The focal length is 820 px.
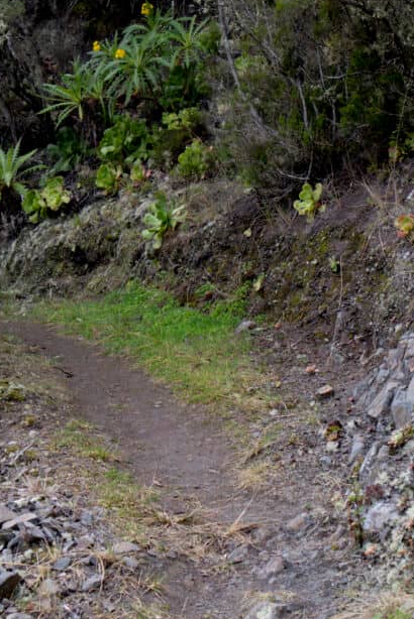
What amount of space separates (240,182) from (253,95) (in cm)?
118

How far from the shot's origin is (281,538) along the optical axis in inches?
167

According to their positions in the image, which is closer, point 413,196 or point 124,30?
point 413,196

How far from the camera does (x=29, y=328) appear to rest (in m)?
8.90

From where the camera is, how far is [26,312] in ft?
32.8

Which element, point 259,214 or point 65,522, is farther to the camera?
point 259,214

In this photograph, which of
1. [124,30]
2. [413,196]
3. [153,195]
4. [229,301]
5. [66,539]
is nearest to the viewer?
[66,539]

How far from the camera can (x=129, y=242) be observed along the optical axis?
10.4m

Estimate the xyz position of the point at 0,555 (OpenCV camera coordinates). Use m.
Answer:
(-1.06, 1.26, 4.13)

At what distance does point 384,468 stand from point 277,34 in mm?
5058

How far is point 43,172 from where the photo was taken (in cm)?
1262

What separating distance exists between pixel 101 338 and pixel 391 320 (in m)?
3.14

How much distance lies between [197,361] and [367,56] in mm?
3089

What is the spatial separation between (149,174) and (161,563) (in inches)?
305

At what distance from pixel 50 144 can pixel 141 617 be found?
10.2 meters

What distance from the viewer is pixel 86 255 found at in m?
11.0

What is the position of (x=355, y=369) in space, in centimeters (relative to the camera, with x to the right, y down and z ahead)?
(110, 44, 609)

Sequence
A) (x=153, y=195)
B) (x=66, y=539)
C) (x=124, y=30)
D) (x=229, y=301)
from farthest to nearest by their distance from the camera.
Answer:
1. (x=124, y=30)
2. (x=153, y=195)
3. (x=229, y=301)
4. (x=66, y=539)

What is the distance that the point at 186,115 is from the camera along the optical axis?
1109cm

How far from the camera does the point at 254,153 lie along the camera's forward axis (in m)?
8.31

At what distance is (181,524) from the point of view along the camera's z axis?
4.49 metres

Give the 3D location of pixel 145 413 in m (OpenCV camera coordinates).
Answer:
(-0.46, 0.79, 6.13)

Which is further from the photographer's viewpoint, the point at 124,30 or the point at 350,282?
the point at 124,30
